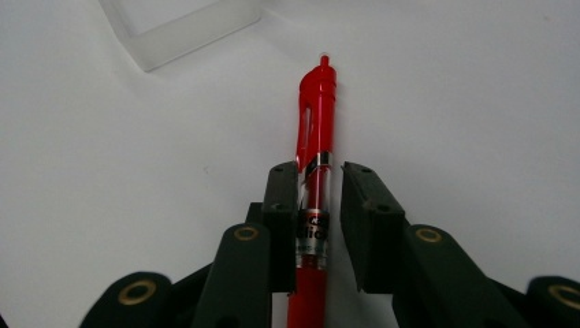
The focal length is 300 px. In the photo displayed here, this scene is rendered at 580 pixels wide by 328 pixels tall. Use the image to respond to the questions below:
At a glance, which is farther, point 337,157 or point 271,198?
point 337,157

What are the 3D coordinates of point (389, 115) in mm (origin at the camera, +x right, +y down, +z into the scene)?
(44, -21, 131)

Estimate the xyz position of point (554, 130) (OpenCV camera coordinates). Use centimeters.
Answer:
(11.1, -1.4, 12.3)

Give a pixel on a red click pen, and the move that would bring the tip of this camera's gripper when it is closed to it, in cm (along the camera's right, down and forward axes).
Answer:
(315, 123), offset (0.0, -2.1, -0.7)

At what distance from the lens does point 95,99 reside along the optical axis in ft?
0.48

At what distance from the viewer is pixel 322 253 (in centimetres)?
8.7

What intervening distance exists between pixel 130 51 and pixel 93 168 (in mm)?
57

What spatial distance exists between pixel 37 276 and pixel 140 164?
5.4cm

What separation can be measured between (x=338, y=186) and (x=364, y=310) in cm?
4.3

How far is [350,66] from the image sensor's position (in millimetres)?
145

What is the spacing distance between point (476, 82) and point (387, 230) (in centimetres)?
10.7

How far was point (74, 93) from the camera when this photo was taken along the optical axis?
14.8cm

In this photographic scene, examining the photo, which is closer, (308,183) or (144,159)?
(308,183)

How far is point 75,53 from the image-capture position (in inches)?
6.34

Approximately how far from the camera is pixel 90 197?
0.12m

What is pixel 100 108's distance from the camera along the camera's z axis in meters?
0.14

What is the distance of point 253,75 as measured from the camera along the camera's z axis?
14.6 centimetres

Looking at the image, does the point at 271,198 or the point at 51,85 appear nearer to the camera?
the point at 271,198

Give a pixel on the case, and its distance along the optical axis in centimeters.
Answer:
[185,21], 14.1 centimeters
